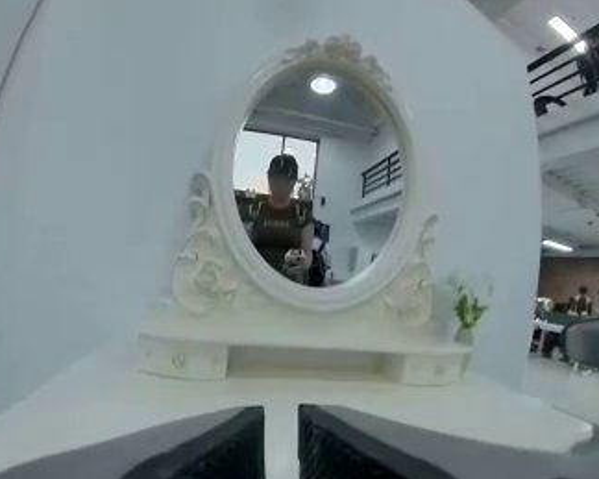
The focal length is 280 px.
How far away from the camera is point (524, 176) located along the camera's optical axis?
2.902 ft

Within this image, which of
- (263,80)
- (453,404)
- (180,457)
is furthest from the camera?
(263,80)

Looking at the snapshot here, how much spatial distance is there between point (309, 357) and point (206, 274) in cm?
30.4

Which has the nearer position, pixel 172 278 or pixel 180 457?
pixel 180 457

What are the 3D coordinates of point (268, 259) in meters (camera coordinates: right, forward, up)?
(-0.072, 0.654, -0.048)

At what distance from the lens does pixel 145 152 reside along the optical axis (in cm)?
61.1

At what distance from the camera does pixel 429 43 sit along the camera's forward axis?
0.817 meters

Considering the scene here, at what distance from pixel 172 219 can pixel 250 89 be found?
365 mm

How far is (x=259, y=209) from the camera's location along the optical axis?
667 millimetres

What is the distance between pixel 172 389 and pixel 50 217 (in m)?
0.540

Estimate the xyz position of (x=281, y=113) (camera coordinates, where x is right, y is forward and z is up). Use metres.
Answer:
(-0.042, 0.693, 0.327)

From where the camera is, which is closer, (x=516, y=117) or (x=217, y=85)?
(x=217, y=85)

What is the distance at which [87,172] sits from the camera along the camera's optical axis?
0.579m

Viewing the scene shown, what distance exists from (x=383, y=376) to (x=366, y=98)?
0.744 meters

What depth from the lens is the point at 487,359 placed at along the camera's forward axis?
31.18 inches

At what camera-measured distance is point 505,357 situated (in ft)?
2.683

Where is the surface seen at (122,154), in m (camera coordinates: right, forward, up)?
(-0.430, 0.600, 0.218)

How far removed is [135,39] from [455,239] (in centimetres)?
107.9

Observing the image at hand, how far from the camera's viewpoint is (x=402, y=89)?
0.766 meters

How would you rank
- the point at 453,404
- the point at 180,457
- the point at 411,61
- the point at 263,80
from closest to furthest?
1. the point at 180,457
2. the point at 453,404
3. the point at 263,80
4. the point at 411,61

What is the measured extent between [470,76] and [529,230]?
58.5 centimetres

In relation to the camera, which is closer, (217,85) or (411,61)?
(217,85)

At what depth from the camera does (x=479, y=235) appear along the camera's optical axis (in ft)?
2.617
